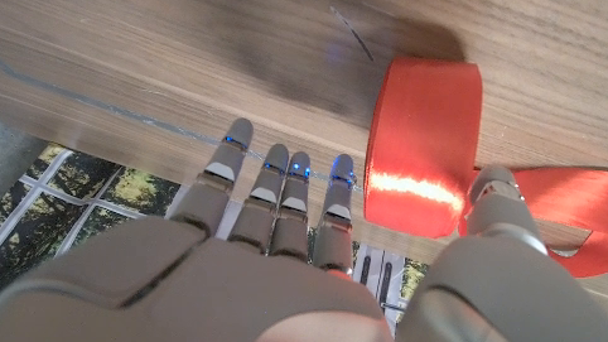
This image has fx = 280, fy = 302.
[request] I'd like the distance from the camera to the ribbon near (428, 143).
[reply] Approx. 11.7 cm.
[request] What is the direct line distance between the ribbon near (428, 143) and the spot at pixel (560, 153)?
[reply] Approx. 14.0 cm.
[request] Of the two, the spot at pixel (117, 117) and the spot at pixel (8, 153), which is closest to the camera?
[reply] The spot at pixel (117, 117).
